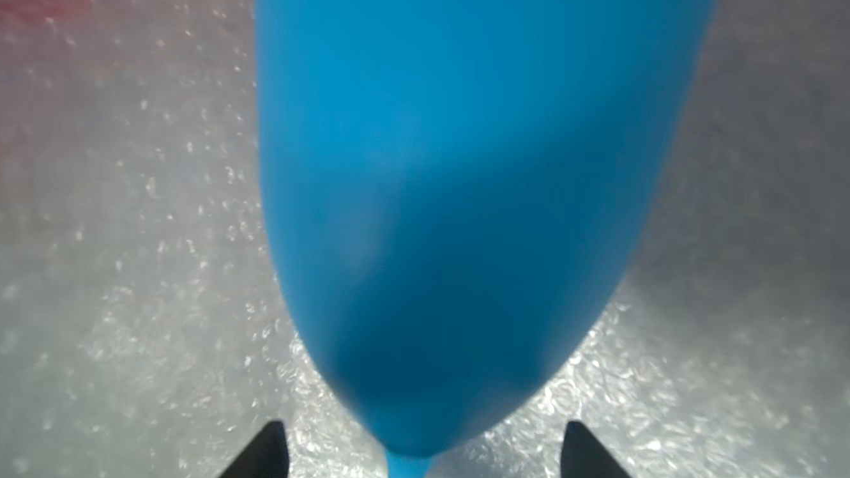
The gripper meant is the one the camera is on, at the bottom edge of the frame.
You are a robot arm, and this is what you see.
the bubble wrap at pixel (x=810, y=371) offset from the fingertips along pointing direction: 2.3 centimetres
